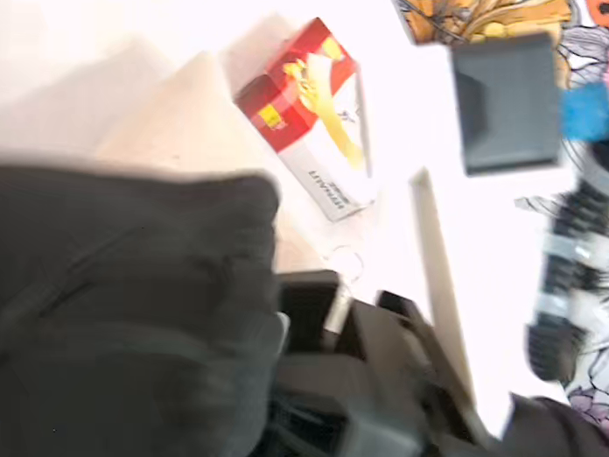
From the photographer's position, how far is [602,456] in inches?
6.85

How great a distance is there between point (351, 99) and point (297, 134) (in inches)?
2.78

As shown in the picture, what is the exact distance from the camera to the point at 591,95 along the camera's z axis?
0.502 feet

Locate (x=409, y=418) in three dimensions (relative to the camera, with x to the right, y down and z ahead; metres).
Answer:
(0.020, 0.037, 0.132)

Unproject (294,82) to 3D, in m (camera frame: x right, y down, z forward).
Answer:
(-0.012, -0.113, 0.477)

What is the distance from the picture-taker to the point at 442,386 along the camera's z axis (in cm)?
15.1

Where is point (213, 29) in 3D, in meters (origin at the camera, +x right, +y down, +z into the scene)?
(-0.083, -0.163, 0.496)

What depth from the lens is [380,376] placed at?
140 millimetres

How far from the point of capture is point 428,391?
14.8 centimetres

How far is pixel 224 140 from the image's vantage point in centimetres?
37.8

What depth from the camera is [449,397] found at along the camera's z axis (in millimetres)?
148

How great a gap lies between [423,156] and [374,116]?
39.5 centimetres

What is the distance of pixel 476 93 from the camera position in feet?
0.481

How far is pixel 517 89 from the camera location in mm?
146
